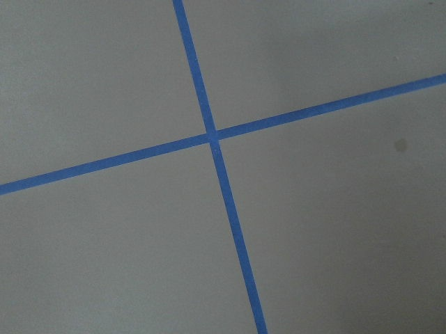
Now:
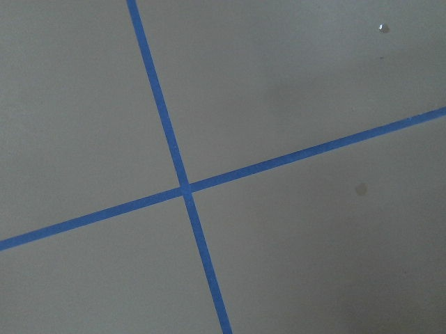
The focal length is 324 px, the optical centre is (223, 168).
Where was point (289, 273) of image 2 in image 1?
[317, 229]
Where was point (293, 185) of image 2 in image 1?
[326, 137]
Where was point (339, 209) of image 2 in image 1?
[375, 165]
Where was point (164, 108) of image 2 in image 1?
[193, 50]
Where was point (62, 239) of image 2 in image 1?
[84, 181]
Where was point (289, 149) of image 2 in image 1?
[325, 99]
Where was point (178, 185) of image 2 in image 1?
[204, 131]
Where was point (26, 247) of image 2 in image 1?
[48, 187]
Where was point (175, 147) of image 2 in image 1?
[203, 91]
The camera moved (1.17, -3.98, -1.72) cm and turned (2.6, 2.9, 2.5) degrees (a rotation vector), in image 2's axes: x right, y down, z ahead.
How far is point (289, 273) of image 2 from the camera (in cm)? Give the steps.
In image 1: (317, 229)
Lens distortion: small
Corrected for the turn = (317, 229) rotated by (-2.6, -2.9, -2.5) degrees = (303, 240)
Disparity in y = 240 - 273 = -33 px
Pixels from centre = 240 - 168 = 72 px
Depth = (focal length * move down - pixels from centre * move ahead) / disparity = (324 * (-3.98) - 72 * (-1.72)) / (-33) = (-1289.52 - (-123.84)) / (-33) = -1165.68 / (-33) = 35.3 cm
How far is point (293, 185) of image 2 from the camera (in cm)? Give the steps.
In image 1: (326, 137)
Lens distortion: small
Corrected for the turn = (326, 137) rotated by (-2.6, -2.9, -2.5) degrees = (307, 148)
Disparity in y = 148 - 185 = -37 px
Pixels from centre = 148 - 168 = -20 px
Depth = (focal length * move down - pixels from centre * move ahead) / disparity = (324 * (-3.98) - (-20) * (-1.72)) / (-37) = (-1289.52 - 34.4) / (-37) = -1323.92 / (-37) = 35.8 cm
